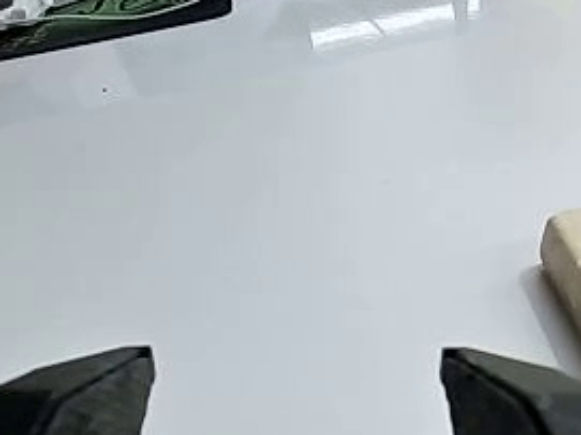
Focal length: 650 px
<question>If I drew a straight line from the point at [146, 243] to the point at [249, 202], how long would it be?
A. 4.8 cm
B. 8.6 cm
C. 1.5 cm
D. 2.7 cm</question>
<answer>A.</answer>
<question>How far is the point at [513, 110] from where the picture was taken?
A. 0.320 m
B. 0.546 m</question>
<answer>A.</answer>
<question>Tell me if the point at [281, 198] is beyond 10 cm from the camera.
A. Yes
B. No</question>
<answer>A.</answer>
